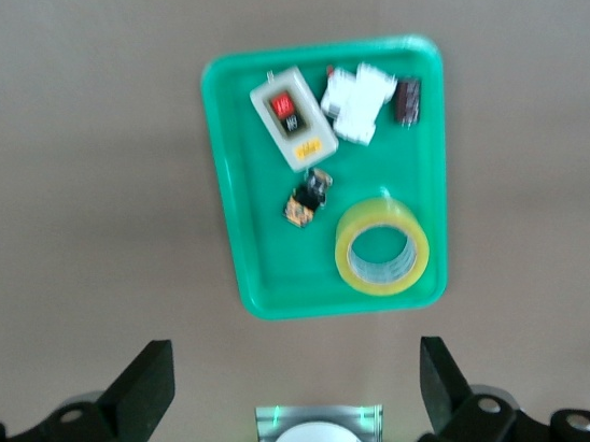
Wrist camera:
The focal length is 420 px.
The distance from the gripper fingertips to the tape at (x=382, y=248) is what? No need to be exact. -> 388mm
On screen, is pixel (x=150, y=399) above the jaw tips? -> no
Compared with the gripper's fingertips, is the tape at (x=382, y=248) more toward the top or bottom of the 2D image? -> top
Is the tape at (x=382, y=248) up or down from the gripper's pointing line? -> down
